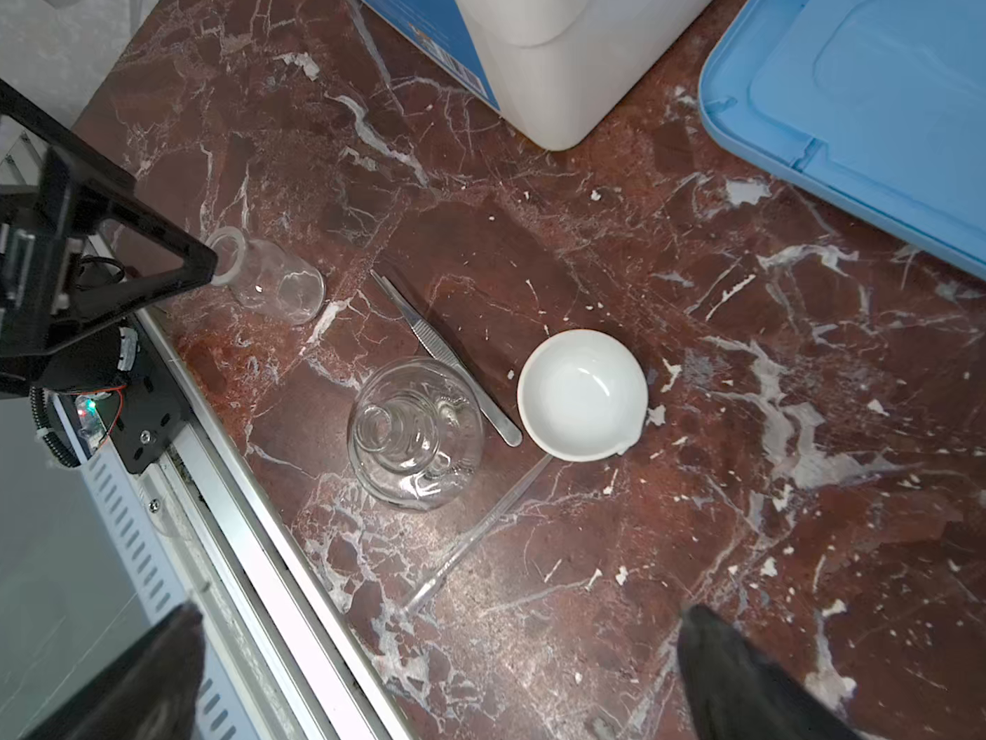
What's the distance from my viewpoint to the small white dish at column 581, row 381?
0.259 m
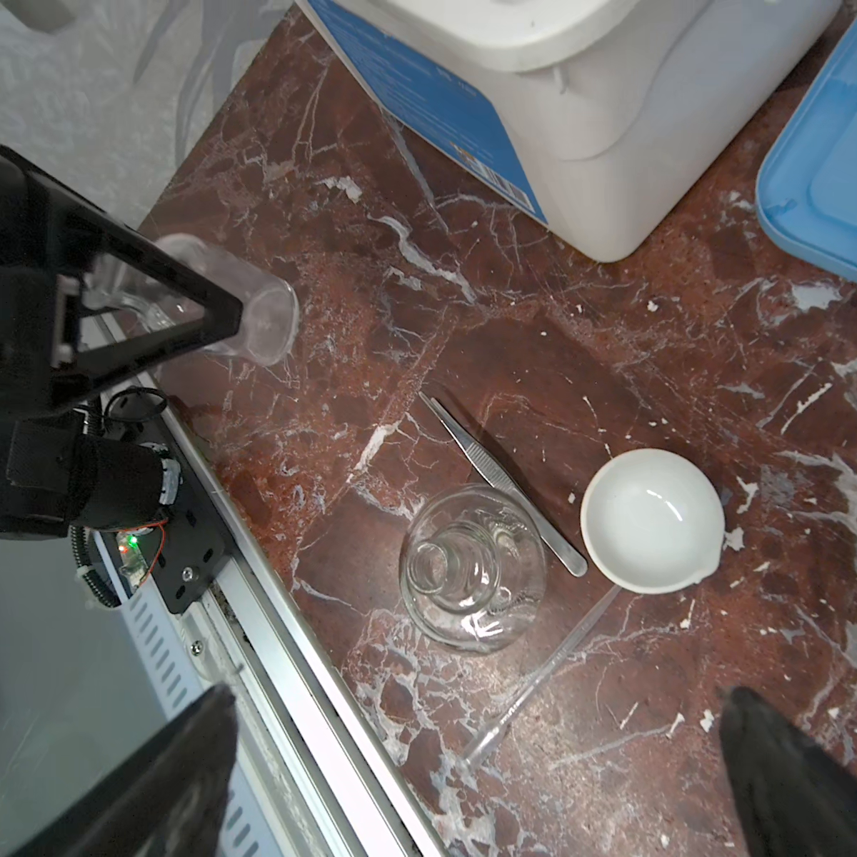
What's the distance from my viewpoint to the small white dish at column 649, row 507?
0.245 m
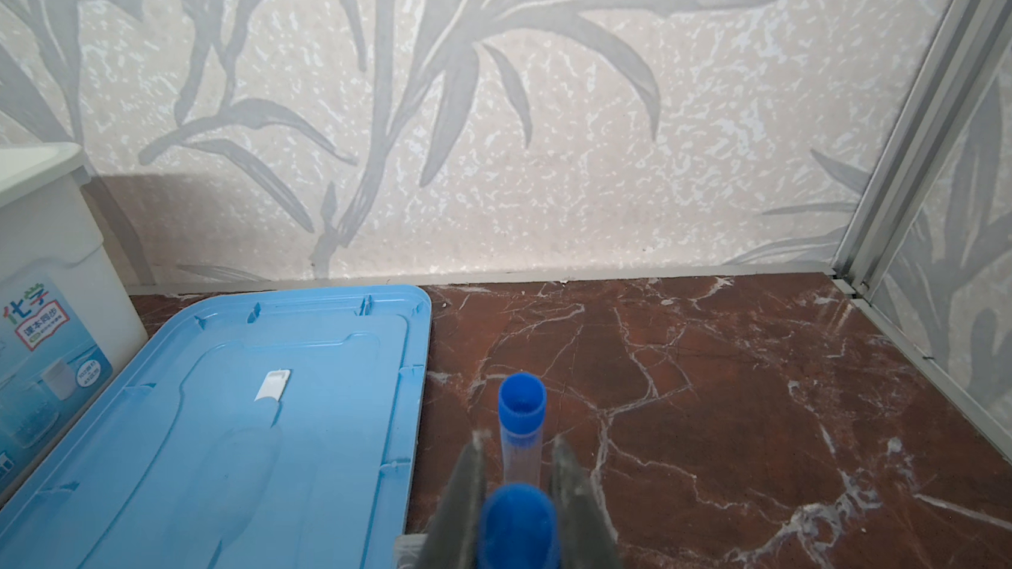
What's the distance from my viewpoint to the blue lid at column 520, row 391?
0.134 m
